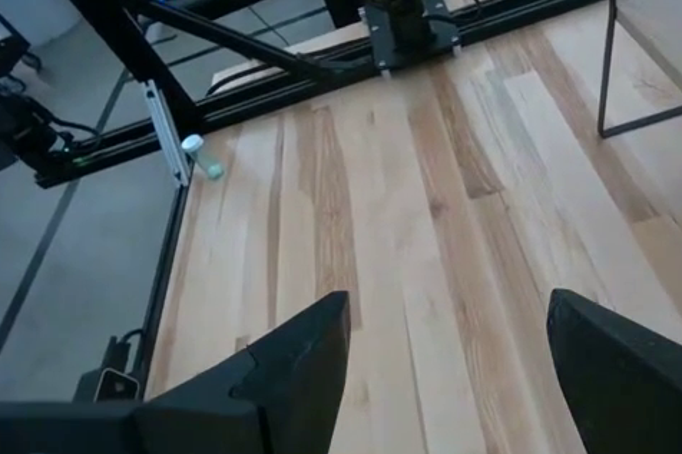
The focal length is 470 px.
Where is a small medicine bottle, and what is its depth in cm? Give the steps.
Location: (194, 143)
Opposite edges: (187, 138), (220, 176)
Span in the image = √((220 - 187)² + (176 - 138)²) = 50 px
Real span ≈ 6.5 cm
Distance = focal length × real span / span in the image = 470 × 6.5 / 50 = 61.1 cm
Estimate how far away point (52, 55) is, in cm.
347.6
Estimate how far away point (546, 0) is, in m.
0.67
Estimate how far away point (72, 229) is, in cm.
213.2
